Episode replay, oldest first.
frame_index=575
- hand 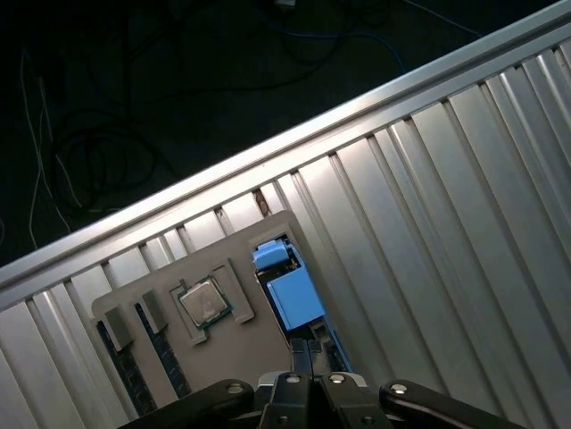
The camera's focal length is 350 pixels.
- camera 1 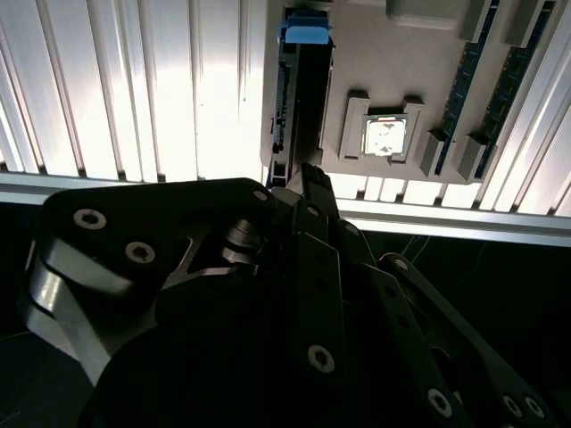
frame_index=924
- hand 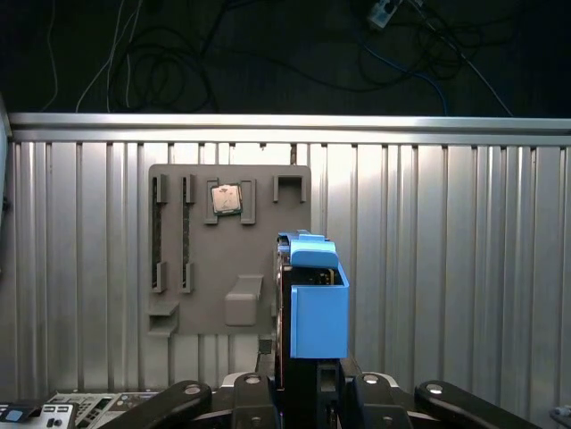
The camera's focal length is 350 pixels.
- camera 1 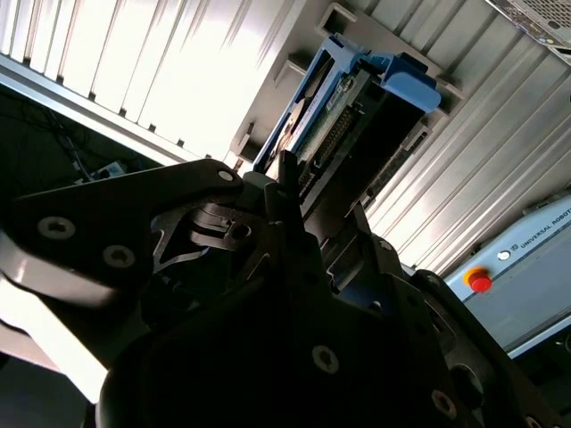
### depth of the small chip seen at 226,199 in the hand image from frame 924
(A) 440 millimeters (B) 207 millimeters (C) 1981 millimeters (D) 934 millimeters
A

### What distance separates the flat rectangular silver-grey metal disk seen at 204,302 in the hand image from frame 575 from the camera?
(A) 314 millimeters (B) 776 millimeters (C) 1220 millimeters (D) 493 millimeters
A

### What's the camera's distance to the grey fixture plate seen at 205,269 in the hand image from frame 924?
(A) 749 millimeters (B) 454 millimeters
B

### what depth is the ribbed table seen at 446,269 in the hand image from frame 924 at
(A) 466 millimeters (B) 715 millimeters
A

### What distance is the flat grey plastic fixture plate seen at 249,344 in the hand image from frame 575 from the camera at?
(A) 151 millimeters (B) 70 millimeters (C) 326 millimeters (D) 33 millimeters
C

